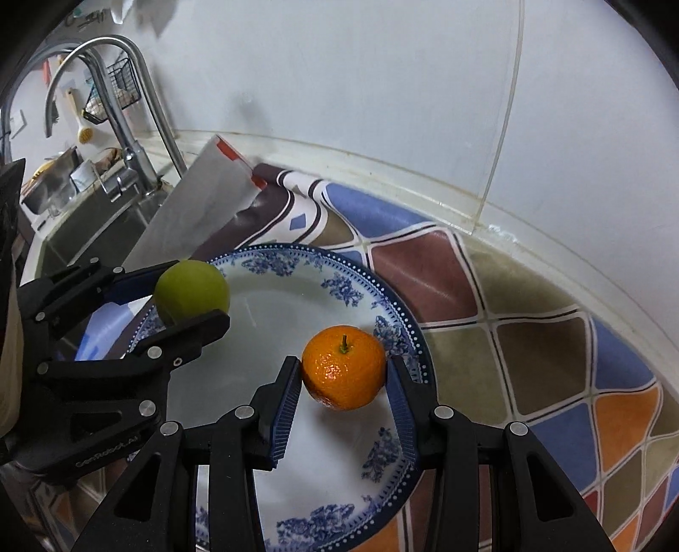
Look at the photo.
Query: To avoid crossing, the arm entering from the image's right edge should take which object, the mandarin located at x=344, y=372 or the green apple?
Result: the mandarin
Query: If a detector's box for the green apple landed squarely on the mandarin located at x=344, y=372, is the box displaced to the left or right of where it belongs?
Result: right
